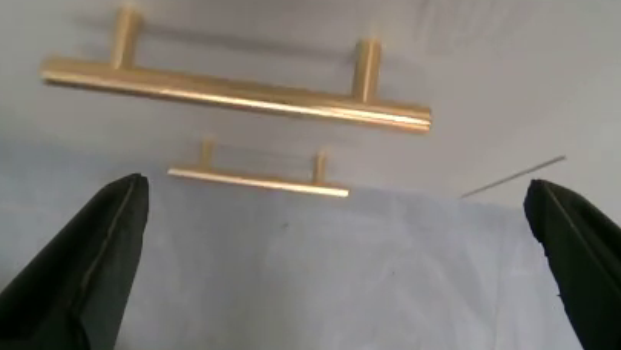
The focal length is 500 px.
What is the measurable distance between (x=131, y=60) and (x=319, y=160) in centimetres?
21.4

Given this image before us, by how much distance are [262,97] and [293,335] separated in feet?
1.397

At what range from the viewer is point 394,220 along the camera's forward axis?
0.604m

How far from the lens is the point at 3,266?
0.557 metres

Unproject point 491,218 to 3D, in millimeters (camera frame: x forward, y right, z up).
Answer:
(619, 223, -54)

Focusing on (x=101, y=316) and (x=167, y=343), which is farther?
(x=167, y=343)

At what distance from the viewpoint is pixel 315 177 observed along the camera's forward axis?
1.406 ft

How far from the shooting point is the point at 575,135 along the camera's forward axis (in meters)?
0.289

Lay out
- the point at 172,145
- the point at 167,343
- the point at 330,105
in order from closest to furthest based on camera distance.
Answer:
the point at 330,105 → the point at 172,145 → the point at 167,343

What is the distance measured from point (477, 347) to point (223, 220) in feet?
1.106

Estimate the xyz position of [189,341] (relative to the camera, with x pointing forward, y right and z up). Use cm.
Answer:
(55.9, -13.7, -18.9)

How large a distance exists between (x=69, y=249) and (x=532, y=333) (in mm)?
617

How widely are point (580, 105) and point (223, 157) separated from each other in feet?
0.855

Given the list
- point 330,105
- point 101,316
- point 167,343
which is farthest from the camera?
point 167,343

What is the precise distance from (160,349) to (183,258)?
0.343 feet

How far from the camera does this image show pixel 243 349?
1.849ft

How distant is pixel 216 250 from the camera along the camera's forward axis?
22.85 inches

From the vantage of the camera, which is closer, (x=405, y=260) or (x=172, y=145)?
(x=172, y=145)

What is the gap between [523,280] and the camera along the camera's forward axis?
607 millimetres

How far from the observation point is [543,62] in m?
0.208

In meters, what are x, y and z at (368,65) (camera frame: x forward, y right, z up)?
(0.208, 0.024, 0.045)

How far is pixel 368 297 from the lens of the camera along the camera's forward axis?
58.6 cm
